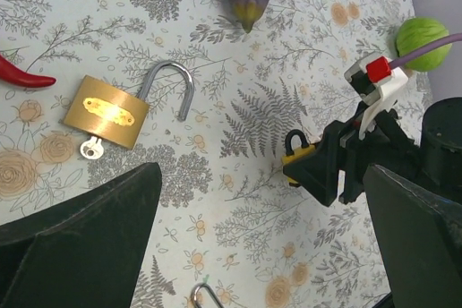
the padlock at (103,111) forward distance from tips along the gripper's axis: 14.1 centimetres.
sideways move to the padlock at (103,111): Left by 15.2 centimetres.
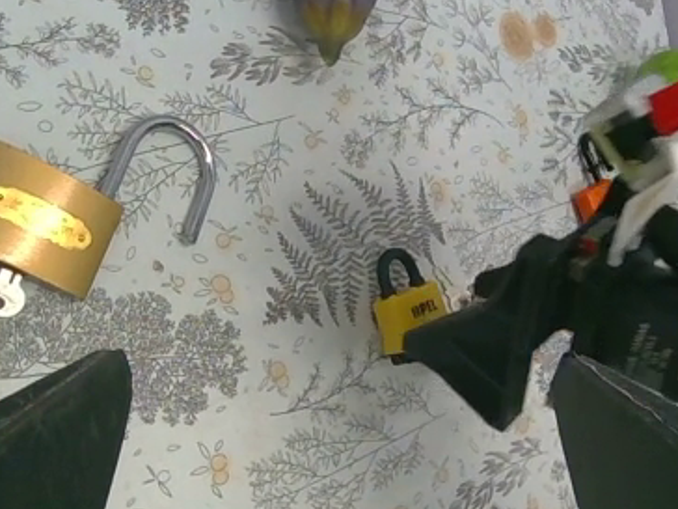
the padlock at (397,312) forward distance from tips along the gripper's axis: 19.0 centimetres.
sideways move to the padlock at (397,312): Right by 3.0 centimetres.
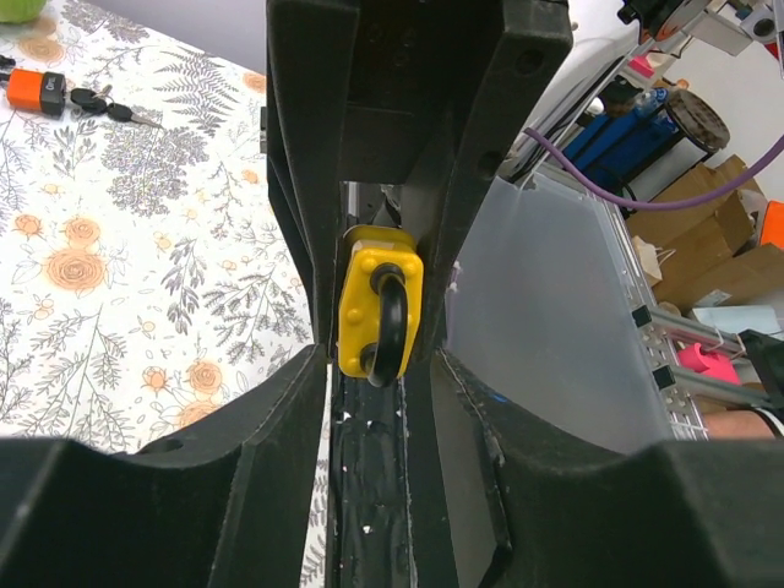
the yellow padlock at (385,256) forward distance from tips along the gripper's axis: 2.4 centimetres.
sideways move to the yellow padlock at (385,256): Right by 0.2 centimetres.
